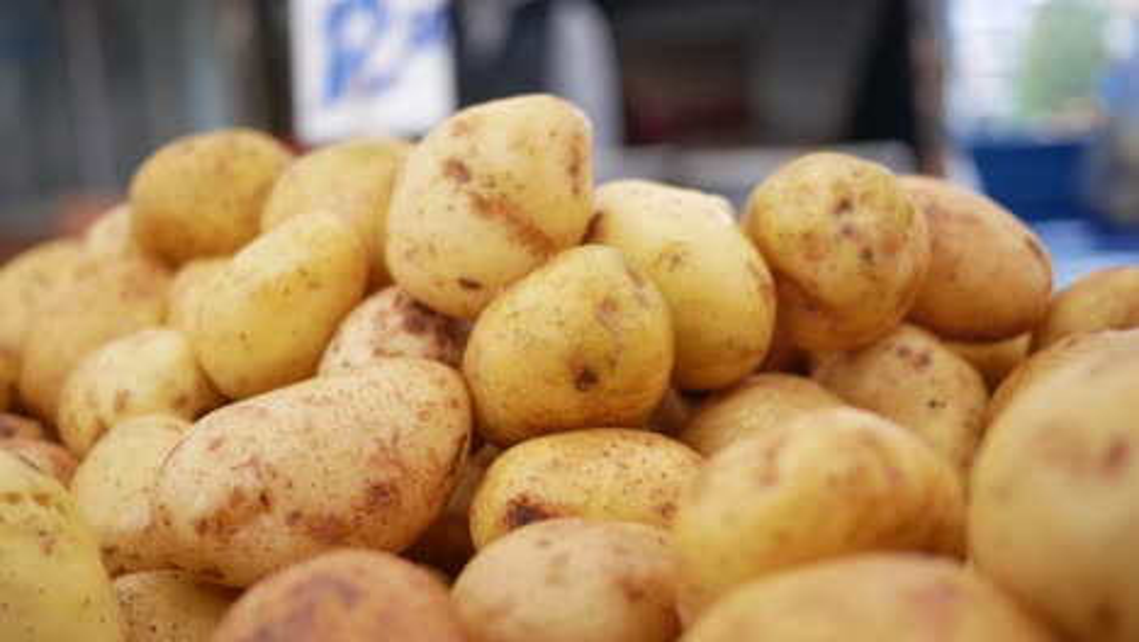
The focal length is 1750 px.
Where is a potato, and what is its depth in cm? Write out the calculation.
Position in the image: (312, 470)
Opposite edges: (156, 528), (468, 412)
Size in pixels = sqrt((468 - 156)**2 + (528 - 412)**2) = 333 px
Real size ~ 10.0 cm
Depth = focal length * real size / size in pixels = 1750 * 10.0 / 333 = 52.6 cm
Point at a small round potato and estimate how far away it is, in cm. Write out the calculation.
Position in the image: (582, 480)
Opposite edges: (470, 504), (702, 460)
Size in pixels = sqrt((702 - 470)**2 + (504 - 460)**2) = 236 px
Real size ~ 7.2 cm
Depth = focal length * real size / size in pixels = 1750 * 7.2 / 236 = 53.4 cm
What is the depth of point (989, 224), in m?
0.654
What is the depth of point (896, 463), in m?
0.437
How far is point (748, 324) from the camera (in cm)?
59.7
